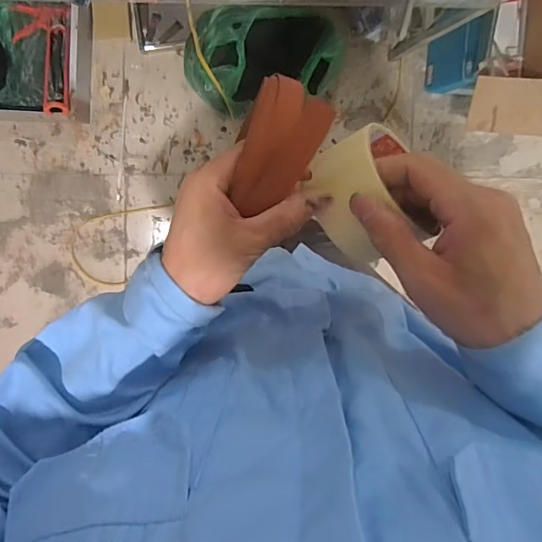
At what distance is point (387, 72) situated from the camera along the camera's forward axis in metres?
1.299

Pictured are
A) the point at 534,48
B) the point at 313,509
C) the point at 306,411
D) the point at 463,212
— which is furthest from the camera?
the point at 534,48

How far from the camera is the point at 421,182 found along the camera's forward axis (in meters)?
0.288

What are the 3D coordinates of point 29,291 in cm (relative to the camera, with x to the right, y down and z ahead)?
(-70.9, 6.1, 131.0)

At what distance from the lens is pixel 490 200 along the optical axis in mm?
272

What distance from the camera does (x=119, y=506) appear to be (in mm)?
240

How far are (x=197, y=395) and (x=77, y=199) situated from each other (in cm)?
111.1

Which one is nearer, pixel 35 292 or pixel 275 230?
pixel 275 230

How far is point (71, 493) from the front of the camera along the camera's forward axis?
25.7cm

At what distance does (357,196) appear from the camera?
304mm

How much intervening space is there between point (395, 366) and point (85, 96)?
1.172 meters

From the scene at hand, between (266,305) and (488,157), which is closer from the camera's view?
(266,305)

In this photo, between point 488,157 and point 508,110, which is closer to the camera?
point 508,110

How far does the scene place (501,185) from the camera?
1.396 m

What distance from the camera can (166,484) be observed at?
24.3cm

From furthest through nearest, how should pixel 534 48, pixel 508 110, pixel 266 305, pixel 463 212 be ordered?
1. pixel 534 48
2. pixel 508 110
3. pixel 266 305
4. pixel 463 212

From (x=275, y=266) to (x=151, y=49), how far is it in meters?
0.968

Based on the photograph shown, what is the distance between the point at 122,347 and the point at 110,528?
115 millimetres

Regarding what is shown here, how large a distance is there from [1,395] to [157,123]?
1.065 metres

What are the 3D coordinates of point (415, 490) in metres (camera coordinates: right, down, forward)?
(0.064, 0.100, 0.256)

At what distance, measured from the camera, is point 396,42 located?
4.197 feet

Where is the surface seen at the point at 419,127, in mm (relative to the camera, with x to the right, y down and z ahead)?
(401, -406, 1348)

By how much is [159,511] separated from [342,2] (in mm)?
867
